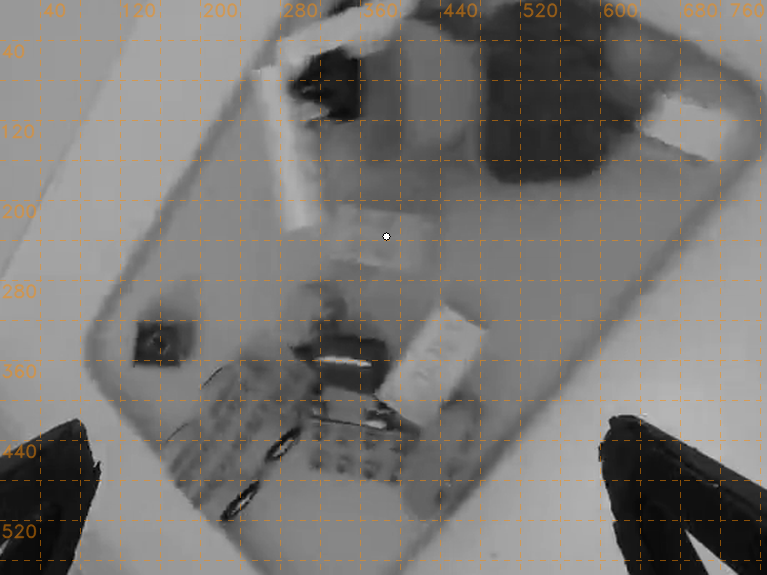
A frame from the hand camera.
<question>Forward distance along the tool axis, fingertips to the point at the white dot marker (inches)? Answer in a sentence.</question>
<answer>The point at the white dot marker lies ahead of the gripper tips, along the gripper axis, by 7.7 inches.</answer>
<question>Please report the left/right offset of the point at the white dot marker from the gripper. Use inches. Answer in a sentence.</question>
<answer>I need to move sideways to line up with the point at the white dot marker, and the move is 0.8 inches right.</answer>
